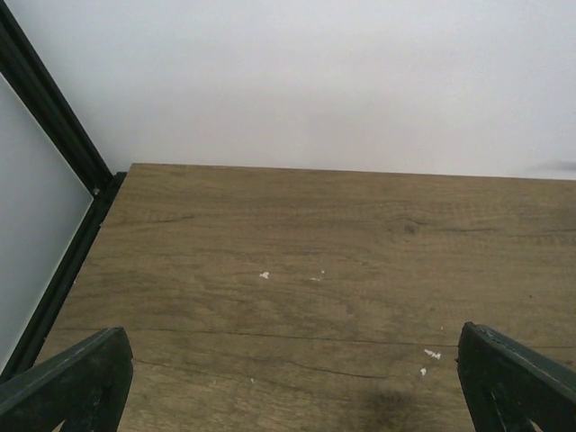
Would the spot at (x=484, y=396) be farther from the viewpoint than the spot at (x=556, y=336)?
No
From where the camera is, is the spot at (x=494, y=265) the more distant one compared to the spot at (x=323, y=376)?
Yes
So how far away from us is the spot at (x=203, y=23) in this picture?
Approximately 0.335m
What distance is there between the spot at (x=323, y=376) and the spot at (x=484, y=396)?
Approximately 0.262m
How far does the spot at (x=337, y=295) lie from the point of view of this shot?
Approximately 0.371m
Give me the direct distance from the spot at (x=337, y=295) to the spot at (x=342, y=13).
Approximately 0.272m
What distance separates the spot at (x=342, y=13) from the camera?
Approximately 0.318m
